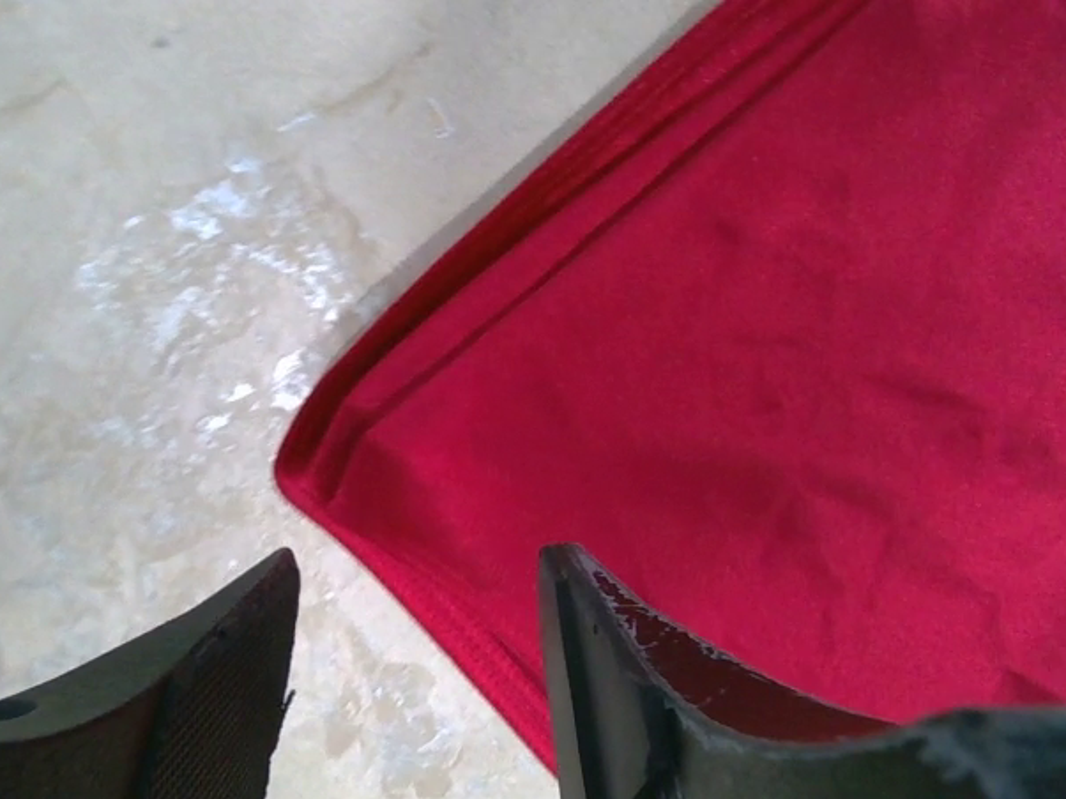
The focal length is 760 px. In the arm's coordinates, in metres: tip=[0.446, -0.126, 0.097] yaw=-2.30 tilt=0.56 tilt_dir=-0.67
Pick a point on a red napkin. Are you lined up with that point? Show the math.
Red napkin: at (798, 357)
Going straight down, the gripper lands at: (450, 447)
Gap right in the picture ≈ 0.099 m
Gap up in the picture ≈ 0.026 m
Picture right, in the arm's axes = (cos(yaw), sin(yaw)) = (cos(-2.30), sin(-2.30)) = (-0.666, -0.746)
Picture up, in the arm's axes = (-sin(yaw), cos(yaw)) = (0.746, -0.666)
Move = gap right × picture right + gap up × picture up = 0.099 × (-0.666, -0.746) + 0.026 × (0.746, -0.666) = (-0.047, -0.091) m
Target = tip + move = (0.446, -0.126) + (-0.047, -0.091) = (0.399, -0.217) m
Length of the move = √((-0.047)² + (-0.091)²) = 0.102 m
Lined up (within 0.02 m)? 0.102 ≥ 0.02, so no
